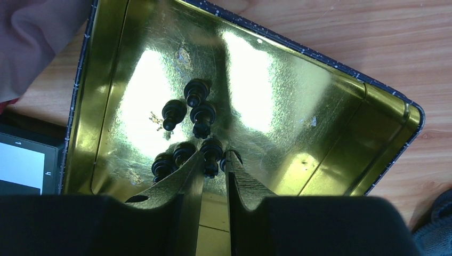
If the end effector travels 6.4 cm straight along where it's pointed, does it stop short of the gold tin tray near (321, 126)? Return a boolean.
false
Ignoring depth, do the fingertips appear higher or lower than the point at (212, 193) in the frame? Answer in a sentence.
In the frame, the fingertips appear higher than the point at (212, 193).
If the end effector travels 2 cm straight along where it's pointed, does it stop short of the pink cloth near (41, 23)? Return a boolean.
false
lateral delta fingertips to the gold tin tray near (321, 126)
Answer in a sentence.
The side offset from the fingertips to the gold tin tray near (321, 126) works out to 3.1 in right.
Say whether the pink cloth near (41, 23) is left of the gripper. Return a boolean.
true
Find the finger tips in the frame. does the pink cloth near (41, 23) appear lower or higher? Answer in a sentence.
In the frame, the pink cloth near (41, 23) appears higher than the finger tips.
